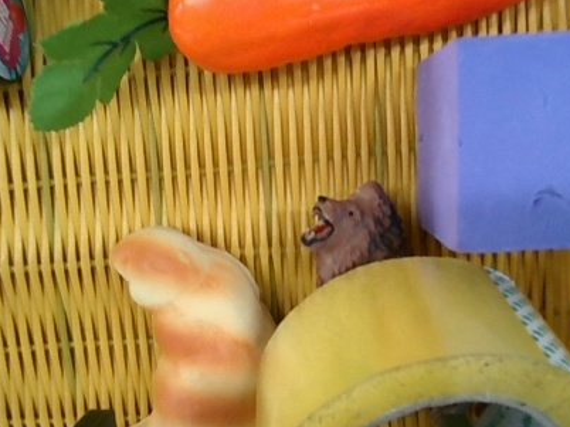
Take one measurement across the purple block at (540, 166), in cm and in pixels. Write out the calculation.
Physical size ≈ 6.1 cm
Endpoints: (535, 35), (544, 249)
Size in pixels = √((544 − 535)² + (249 − 35)²) = 214 px
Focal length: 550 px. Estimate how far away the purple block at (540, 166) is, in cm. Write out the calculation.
Depth = focal length × physical size ÷ size in pixels = 550 × 6.1 ÷ 214 = 15.7 cm
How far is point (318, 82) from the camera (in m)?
0.214
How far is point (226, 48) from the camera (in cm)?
18.4
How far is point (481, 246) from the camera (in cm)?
16.3
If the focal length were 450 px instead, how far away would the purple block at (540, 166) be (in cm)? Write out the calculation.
Depth = focal length × physical size ÷ size in pixels = 450 × 6.1 ÷ 214 = 12.8 cm
